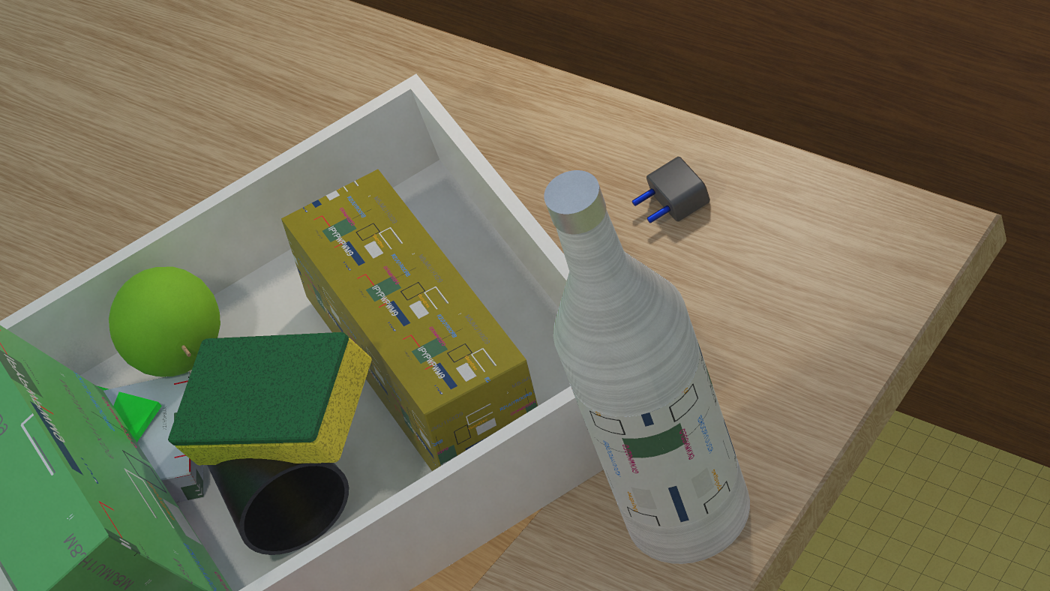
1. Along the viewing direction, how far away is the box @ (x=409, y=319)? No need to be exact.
1.9 meters
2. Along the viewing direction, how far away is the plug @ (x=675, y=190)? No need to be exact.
2.0 meters
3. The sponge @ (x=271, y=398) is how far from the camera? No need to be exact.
1.9 meters
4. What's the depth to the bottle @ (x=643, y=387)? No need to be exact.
1.7 meters
